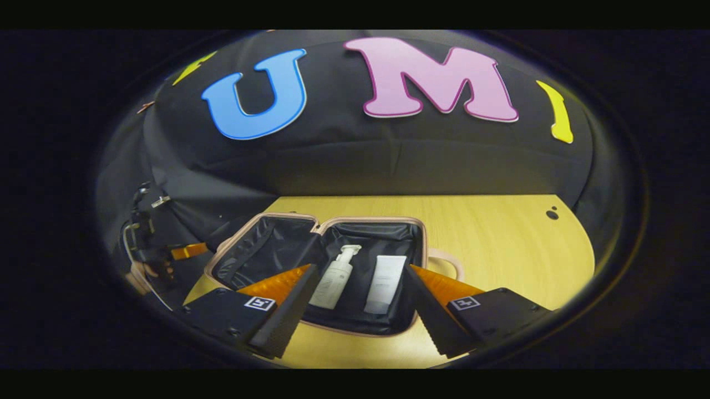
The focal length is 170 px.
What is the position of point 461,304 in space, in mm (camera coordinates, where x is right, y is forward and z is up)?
(58, 61, -57)

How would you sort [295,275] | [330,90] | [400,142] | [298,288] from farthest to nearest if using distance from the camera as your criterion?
[400,142], [330,90], [295,275], [298,288]

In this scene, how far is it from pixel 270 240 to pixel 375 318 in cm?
32.8

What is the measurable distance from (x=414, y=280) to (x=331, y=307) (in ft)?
0.725

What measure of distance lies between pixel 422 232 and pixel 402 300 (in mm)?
152

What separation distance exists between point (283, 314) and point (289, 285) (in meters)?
0.040

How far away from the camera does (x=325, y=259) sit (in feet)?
1.210

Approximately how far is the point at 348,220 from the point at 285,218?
17.7 cm

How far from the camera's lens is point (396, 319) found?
0.220m

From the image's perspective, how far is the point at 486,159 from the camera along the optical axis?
31.1cm

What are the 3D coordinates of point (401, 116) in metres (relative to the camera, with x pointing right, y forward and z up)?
(0.098, 0.286, 0.230)

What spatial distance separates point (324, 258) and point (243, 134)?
430 millimetres

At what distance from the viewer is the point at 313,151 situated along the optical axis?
398mm

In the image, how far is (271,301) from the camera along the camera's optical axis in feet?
0.233

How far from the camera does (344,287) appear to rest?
12.08 inches

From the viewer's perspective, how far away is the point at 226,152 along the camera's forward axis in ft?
1.078

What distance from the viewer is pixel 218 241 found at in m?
0.395

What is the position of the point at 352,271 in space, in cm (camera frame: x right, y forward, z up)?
(-0.6, 33.9, -14.1)

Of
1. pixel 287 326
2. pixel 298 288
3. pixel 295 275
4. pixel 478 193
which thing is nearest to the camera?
pixel 287 326

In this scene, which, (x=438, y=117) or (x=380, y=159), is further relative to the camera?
(x=380, y=159)

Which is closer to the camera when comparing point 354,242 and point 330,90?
point 330,90

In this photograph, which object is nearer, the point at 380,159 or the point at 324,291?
the point at 324,291

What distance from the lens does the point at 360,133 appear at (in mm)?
339
